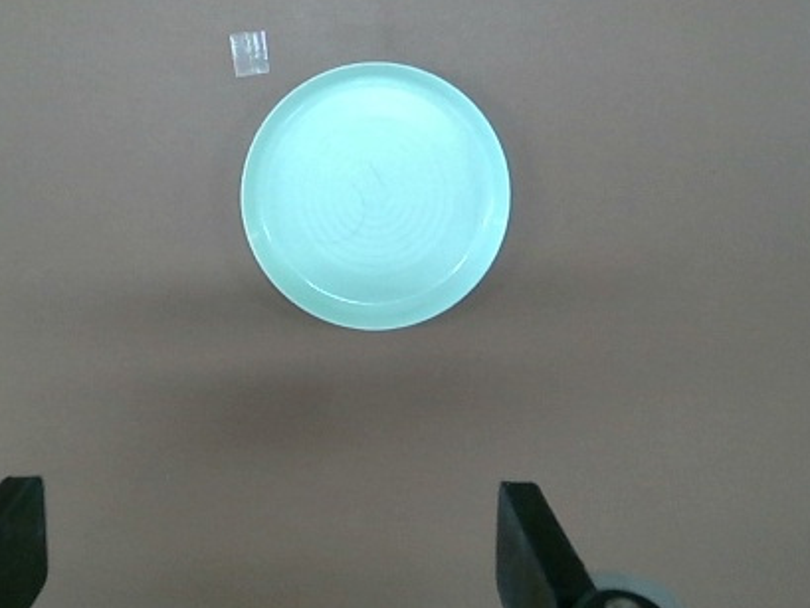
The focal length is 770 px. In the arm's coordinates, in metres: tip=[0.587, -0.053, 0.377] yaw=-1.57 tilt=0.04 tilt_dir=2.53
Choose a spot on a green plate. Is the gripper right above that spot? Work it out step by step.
Green plate: at (375, 197)
Going straight down, the gripper lands at: (320, 233)
Error right in the picture ≈ 0.039 m
Error up in the picture ≈ 0.026 m
Picture right, in the arm's axes = (cos(yaw), sin(yaw)) = (cos(-1.57), sin(-1.57)) = (0.001, -1.000)
Picture up, in the arm's axes = (-sin(yaw), cos(yaw)) = (1.000, 0.001)
Move = error right · picture right + error up · picture up = 0.039 · (0.001, -1.000) + 0.026 · (1.000, 0.001) = (0.026, -0.039) m
Target = tip + move = (0.587, -0.053) + (0.026, -0.039) = (0.613, -0.092) m
Length of the move = √(0.026² + (-0.039)²) = 0.047 m
Lined up (within 0.02 m)? 0.047 ≥ 0.02, so no
